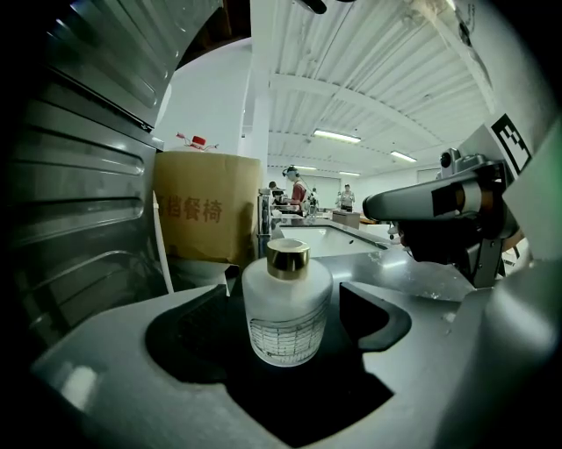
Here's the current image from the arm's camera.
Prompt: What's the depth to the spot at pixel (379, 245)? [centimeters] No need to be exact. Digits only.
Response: 38

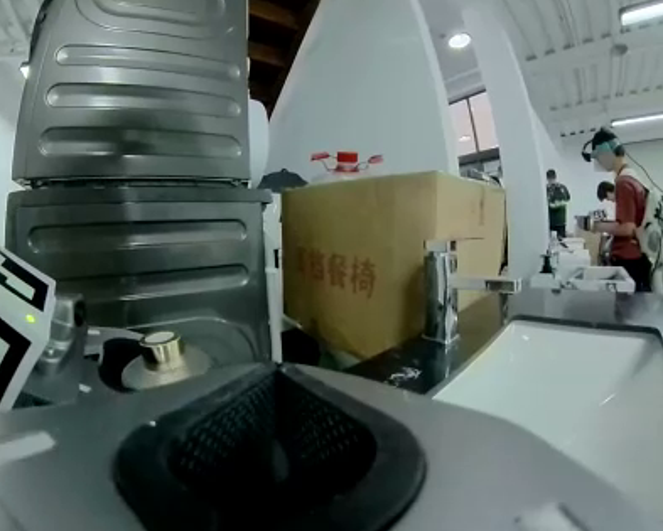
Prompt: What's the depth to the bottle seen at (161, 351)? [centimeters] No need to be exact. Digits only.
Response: 15

